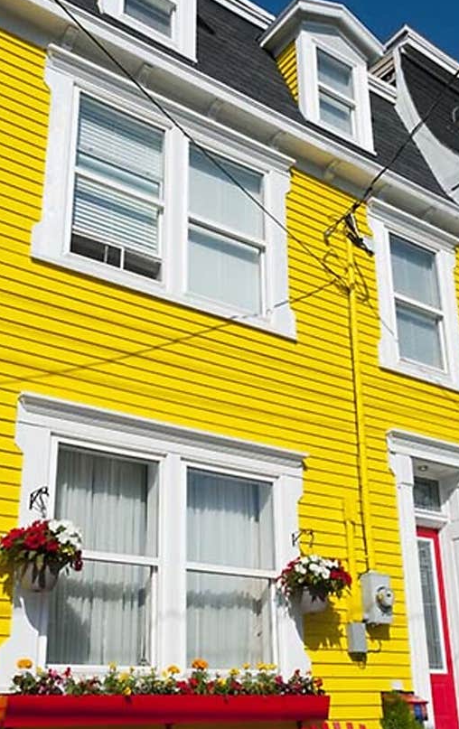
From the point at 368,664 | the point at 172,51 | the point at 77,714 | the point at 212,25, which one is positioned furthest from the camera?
the point at 212,25

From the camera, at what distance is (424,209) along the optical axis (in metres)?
9.31

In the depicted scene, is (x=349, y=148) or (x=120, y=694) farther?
(x=349, y=148)

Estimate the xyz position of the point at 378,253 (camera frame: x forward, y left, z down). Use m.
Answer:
(8.67, -1.60, -1.18)

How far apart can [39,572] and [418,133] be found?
8.19 meters

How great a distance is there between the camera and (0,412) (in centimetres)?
532

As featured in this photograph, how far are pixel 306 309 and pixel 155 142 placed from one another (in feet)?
6.71

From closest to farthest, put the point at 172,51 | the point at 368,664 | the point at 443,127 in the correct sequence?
the point at 368,664 → the point at 172,51 → the point at 443,127

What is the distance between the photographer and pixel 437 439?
26.5 feet

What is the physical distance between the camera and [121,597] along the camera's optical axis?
17.7ft

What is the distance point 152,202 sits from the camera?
703 centimetres

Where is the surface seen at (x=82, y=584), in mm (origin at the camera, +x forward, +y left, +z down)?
(5258, 1007, 1505)

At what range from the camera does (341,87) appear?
9.65 metres

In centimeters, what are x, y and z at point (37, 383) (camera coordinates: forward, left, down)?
(555, 135, 14)

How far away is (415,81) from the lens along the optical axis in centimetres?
1166

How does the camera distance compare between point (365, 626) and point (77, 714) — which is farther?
point (365, 626)

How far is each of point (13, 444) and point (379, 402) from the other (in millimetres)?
3861

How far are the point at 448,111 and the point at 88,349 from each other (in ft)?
26.6

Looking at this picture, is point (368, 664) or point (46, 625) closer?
point (46, 625)

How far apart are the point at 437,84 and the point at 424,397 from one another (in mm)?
5982

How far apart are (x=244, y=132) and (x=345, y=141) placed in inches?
59.3

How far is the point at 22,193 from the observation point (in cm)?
616

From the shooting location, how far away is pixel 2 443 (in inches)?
206
